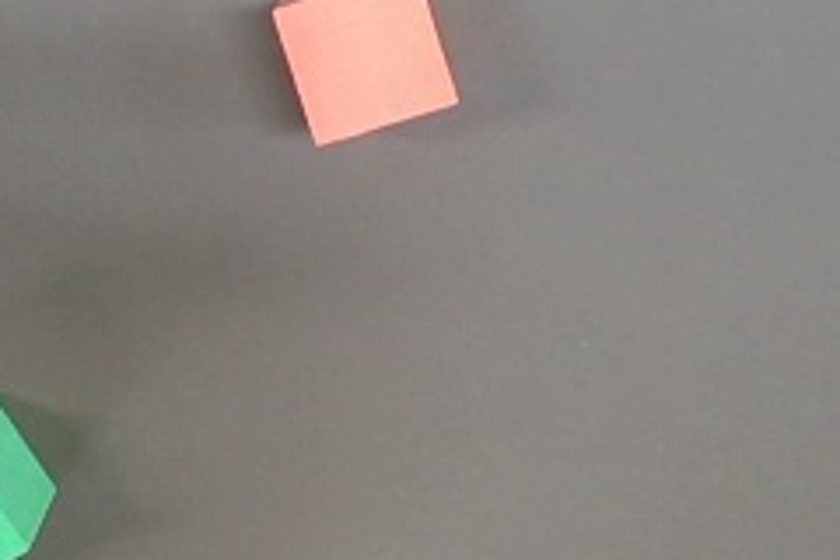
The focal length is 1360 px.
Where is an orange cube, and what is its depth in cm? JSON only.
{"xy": [362, 43], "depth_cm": 55.7}
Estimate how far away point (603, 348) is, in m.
0.64
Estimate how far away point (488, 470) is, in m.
0.66
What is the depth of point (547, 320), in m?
0.64
